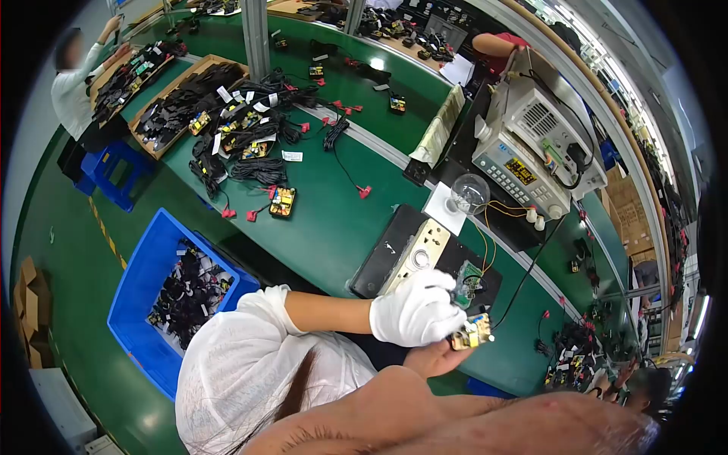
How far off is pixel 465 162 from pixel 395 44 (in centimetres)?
64.2

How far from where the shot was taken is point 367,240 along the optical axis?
430 mm

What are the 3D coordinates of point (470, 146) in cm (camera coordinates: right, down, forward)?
(22.7, -18.5, 41.6)

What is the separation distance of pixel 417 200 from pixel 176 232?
2.893 ft

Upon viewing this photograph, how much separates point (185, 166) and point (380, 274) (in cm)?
47.4

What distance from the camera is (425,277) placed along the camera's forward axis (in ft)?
0.84

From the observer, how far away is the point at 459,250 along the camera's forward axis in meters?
0.43

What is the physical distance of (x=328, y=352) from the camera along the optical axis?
0.28 m

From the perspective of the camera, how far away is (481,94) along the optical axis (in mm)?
494

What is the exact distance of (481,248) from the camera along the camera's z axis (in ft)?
1.46

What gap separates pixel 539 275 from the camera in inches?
19.94

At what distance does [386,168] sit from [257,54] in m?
0.41

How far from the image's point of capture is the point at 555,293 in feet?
1.64

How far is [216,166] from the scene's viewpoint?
38.2 centimetres

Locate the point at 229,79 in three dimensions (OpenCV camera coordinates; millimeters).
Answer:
(-351, -424, 452)

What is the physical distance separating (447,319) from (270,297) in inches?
10.54

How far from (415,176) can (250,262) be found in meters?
1.10

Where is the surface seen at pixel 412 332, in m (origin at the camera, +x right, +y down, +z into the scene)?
(0.057, 0.103, 0.231)
